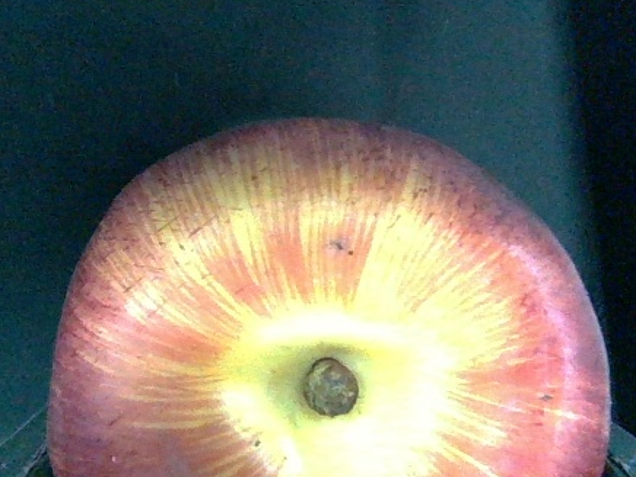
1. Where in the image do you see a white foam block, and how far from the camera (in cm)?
not in this picture
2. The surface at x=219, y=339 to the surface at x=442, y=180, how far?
3 centimetres
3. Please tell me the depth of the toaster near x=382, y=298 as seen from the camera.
not in view
